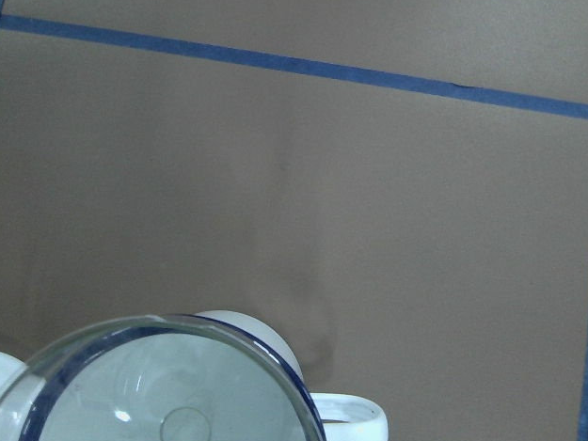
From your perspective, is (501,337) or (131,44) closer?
(501,337)

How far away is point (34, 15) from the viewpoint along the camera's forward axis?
0.280m

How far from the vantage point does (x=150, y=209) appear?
0.871 ft

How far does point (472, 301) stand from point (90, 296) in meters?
0.227

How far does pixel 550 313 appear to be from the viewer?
0.257 m

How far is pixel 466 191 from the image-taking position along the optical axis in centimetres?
26.5

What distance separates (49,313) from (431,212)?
0.774 ft

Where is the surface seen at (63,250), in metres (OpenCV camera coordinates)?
(-0.139, 0.018, 0.263)

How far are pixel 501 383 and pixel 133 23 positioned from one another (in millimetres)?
314

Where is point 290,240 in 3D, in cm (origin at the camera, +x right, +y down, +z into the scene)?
(-0.2, 1.2, 26.3)

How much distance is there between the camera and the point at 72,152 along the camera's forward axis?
0.270 meters

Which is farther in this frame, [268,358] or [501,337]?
[501,337]

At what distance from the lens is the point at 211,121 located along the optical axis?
0.890 feet

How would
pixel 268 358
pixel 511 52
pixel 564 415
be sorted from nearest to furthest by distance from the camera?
1. pixel 268 358
2. pixel 564 415
3. pixel 511 52

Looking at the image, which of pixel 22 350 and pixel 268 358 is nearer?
pixel 268 358

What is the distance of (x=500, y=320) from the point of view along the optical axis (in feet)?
0.842

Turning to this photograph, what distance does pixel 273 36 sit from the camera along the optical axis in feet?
0.910

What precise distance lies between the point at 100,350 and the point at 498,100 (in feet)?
0.850

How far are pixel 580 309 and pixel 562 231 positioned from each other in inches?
1.86

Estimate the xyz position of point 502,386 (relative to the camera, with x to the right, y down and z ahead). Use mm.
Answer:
(121, 97, 252)

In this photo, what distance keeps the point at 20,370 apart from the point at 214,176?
15.5 centimetres

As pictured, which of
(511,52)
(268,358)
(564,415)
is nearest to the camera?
(268,358)

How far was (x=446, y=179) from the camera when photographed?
266 millimetres
